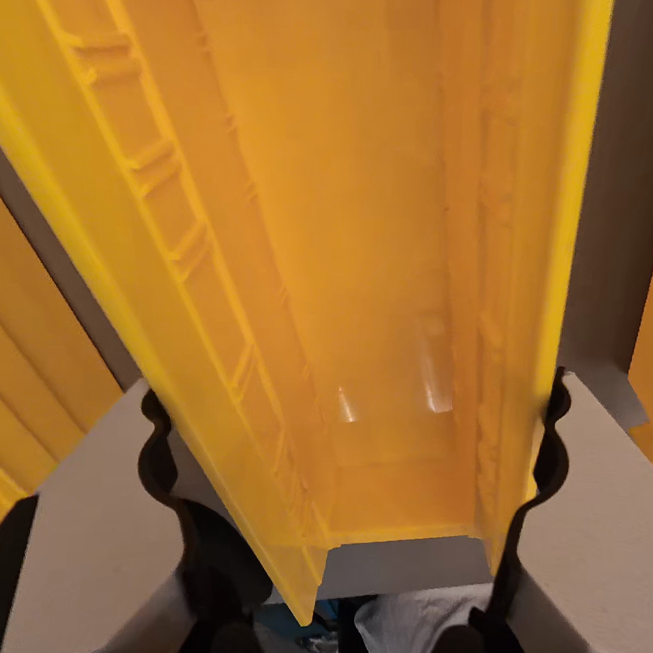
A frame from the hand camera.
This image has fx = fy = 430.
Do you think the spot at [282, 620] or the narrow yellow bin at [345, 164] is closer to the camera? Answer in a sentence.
Of the spot at [282, 620] and the narrow yellow bin at [345, 164], the one in front from the camera's view is the narrow yellow bin at [345, 164].

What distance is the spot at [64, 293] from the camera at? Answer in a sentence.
The camera sees the spot at [64, 293] at a depth of 10.2 in.

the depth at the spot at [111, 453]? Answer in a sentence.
The range from the camera to the spot at [111, 453] is 3.7 in.

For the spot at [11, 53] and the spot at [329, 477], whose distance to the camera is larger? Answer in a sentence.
Out of the spot at [11, 53] and the spot at [329, 477], the one further from the camera is the spot at [329, 477].

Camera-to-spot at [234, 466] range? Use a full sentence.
The camera's distance to the spot at [234, 466] comes out to 5.7 in.

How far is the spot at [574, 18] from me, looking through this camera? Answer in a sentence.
From where the picture was taken, the spot at [574, 18] is about 3.2 in away.

